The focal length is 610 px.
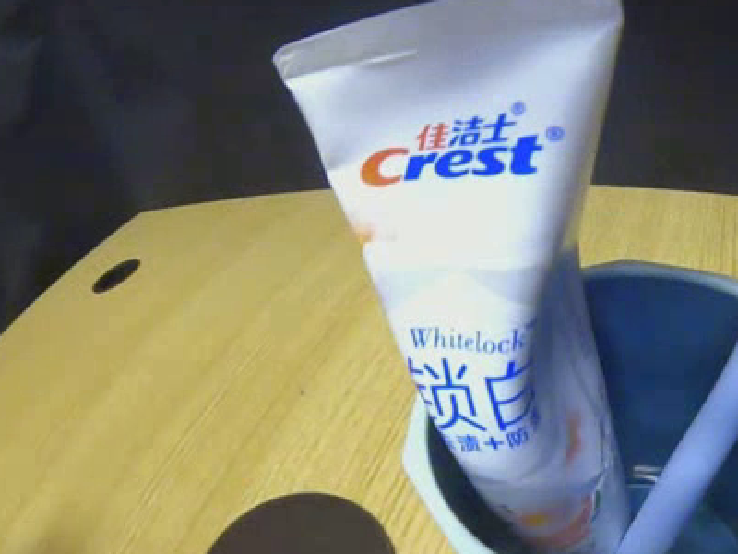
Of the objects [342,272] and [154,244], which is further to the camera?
[154,244]

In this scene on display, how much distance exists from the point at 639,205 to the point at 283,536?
0.280 meters

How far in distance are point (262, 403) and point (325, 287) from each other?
9.3cm

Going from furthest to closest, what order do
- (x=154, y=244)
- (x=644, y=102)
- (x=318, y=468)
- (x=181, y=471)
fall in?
(x=154, y=244)
(x=644, y=102)
(x=181, y=471)
(x=318, y=468)

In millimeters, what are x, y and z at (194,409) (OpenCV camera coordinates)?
(-92, 66, 286)

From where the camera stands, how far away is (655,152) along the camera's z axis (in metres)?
0.336

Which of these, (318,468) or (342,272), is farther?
(342,272)

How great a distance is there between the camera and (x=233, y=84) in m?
0.447

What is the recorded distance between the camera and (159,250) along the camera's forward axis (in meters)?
0.496

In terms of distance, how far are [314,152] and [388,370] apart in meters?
0.265

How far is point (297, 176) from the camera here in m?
0.490

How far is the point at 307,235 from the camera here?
1.342 ft

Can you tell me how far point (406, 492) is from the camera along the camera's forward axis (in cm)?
19.9

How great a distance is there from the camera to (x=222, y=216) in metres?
0.505

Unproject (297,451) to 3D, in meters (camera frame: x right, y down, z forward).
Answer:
(-0.032, 0.077, 0.236)

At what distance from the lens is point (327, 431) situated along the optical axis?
0.240 metres

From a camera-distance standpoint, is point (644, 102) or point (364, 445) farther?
point (644, 102)

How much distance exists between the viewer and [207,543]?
0.212m

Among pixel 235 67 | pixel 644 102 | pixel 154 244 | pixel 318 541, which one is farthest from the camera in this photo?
pixel 154 244

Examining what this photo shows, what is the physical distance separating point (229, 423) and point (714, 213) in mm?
291

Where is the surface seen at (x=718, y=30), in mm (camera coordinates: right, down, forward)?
(164, -168, 263)

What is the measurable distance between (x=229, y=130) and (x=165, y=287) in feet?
0.514

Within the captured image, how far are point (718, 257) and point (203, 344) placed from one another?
0.286 meters
